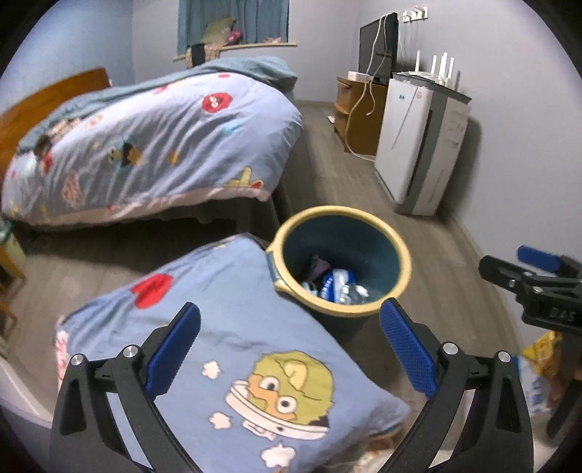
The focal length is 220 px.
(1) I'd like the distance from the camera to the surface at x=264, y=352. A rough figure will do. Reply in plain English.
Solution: The depth of the surface at x=264, y=352 is 30 centimeters.
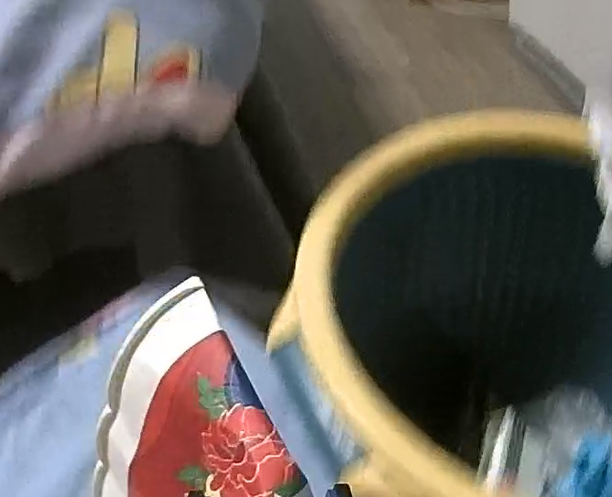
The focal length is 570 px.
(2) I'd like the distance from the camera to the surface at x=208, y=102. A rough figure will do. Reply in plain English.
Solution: The depth of the surface at x=208, y=102 is 24 centimeters.
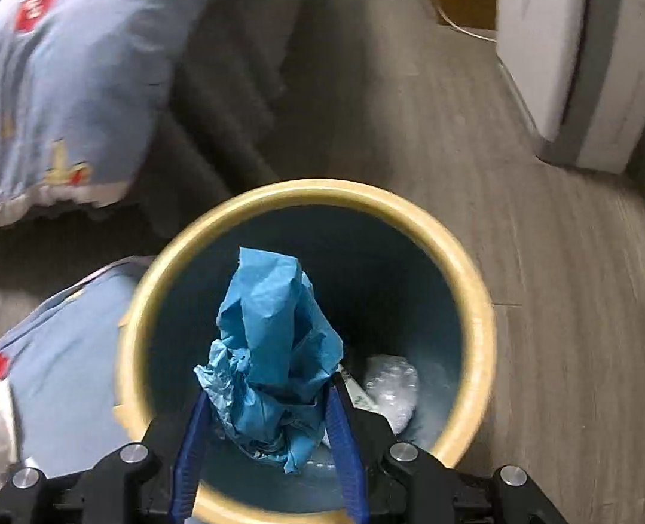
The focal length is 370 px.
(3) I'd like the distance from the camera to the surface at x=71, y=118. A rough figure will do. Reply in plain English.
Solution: The depth of the surface at x=71, y=118 is 22 centimeters.
